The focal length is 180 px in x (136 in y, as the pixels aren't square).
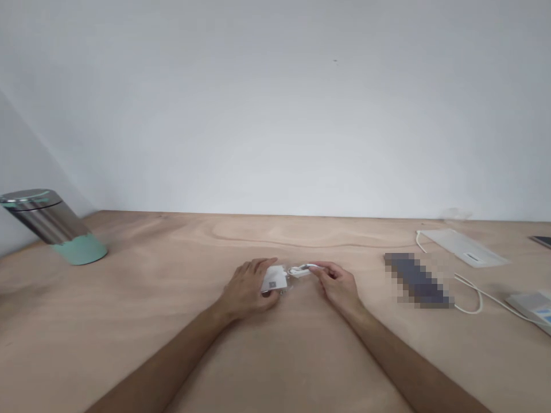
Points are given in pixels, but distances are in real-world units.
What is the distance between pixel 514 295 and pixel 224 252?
2.338ft

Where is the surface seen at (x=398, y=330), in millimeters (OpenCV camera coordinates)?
(221, 294, 300)

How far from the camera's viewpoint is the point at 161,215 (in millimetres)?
681

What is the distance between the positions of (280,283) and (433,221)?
0.711 m

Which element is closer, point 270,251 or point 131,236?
point 270,251

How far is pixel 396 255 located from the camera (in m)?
0.462

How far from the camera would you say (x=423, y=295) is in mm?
367

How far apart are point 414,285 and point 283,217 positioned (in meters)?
0.464

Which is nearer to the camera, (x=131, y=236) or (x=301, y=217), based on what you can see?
(x=131, y=236)

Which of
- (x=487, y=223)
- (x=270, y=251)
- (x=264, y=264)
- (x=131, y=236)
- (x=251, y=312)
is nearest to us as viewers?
(x=251, y=312)

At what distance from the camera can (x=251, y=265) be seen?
14.68 inches

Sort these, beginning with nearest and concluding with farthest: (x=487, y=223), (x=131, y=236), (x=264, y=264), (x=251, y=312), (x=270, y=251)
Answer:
(x=251, y=312) → (x=264, y=264) → (x=270, y=251) → (x=131, y=236) → (x=487, y=223)

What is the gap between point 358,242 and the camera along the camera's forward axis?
1.761ft

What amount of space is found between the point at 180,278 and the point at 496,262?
854 mm

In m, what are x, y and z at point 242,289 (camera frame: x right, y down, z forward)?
(-0.058, 0.202, 0.336)

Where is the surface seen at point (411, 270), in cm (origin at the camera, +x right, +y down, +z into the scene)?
(34.1, 21.4, 42.0)

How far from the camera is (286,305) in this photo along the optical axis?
1.132 feet

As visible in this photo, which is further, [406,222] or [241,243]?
[406,222]

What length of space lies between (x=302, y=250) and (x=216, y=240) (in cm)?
24.7

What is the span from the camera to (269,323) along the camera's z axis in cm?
31.5

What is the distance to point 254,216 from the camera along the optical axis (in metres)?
0.707

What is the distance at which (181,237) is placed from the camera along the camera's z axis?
54.5 centimetres

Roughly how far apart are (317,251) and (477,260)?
0.473 metres
